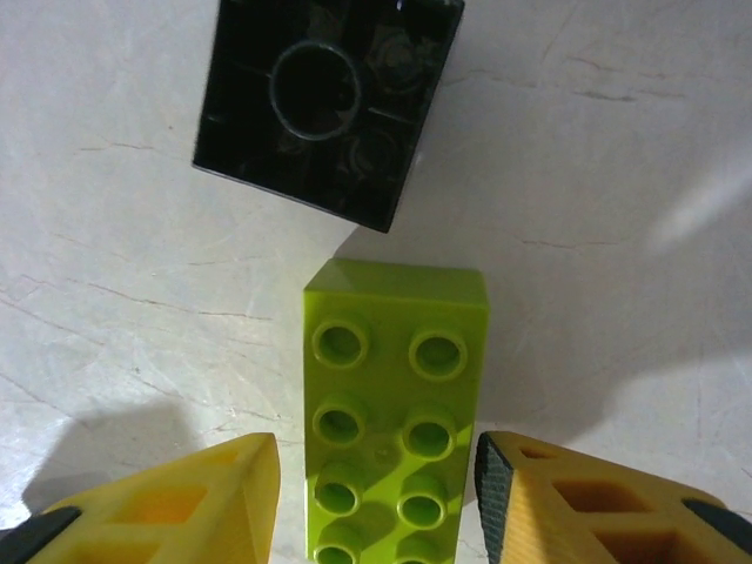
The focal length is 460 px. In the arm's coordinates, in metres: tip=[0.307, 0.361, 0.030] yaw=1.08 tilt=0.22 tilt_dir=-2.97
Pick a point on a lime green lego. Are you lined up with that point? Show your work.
Lime green lego: at (394, 411)
Going straight down, the gripper lands at: (377, 457)
Gap right in the image ≈ 0.005 m
Gap up in the image ≈ 0.015 m
Image right, in the arm's axes = (cos(yaw), sin(yaw)) = (cos(1.08), sin(1.08)) = (0.471, 0.882)
Image up, in the arm's axes = (-sin(yaw), cos(yaw)) = (-0.882, 0.471)
Move = gap right * image right + gap up * image up = 0.005 * (0.471, 0.882) + 0.015 * (-0.882, 0.471) = (-0.011, 0.011) m
Target = tip + move = (0.307, 0.361) + (-0.011, 0.011) = (0.296, 0.372) m
Length of the move = sqrt((-0.011)^2 + 0.011^2) = 0.016 m
Lined up (within 0.02 m)? 0.016 < 0.02, so yes
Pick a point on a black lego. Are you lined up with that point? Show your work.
Black lego: at (323, 112)
Going straight down, the gripper lands at: (377, 457)
Gap right in the image ≈ -0.005 m
Gap up in the image ≈ 0.065 m
Image right, in the arm's axes = (cos(yaw), sin(yaw)) = (cos(1.08), sin(1.08)) = (0.471, 0.882)
Image up, in the arm's axes = (-sin(yaw), cos(yaw)) = (-0.882, 0.471)
Move = gap right * image right + gap up * image up = -0.005 * (0.471, 0.882) + 0.065 * (-0.882, 0.471) = (-0.060, 0.026) m
Target = tip + move = (0.307, 0.361) + (-0.060, 0.026) = (0.247, 0.387) m
Length of the move = sqrt((-0.060)^2 + 0.026^2) = 0.065 m
Lined up (within 0.02 m)? 0.065 >= 0.02, so no
